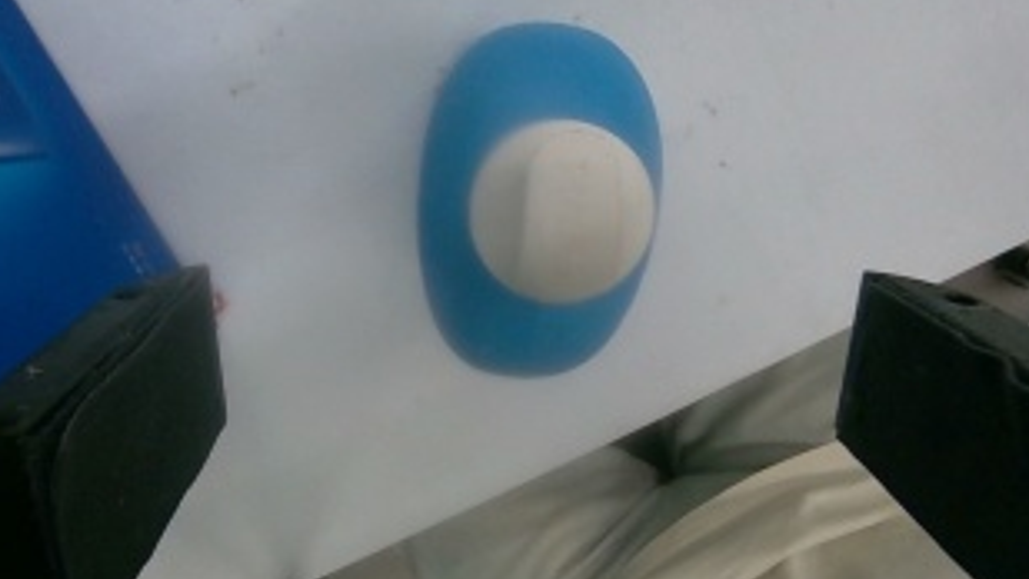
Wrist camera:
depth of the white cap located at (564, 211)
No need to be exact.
12cm
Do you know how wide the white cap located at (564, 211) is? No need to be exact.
3cm
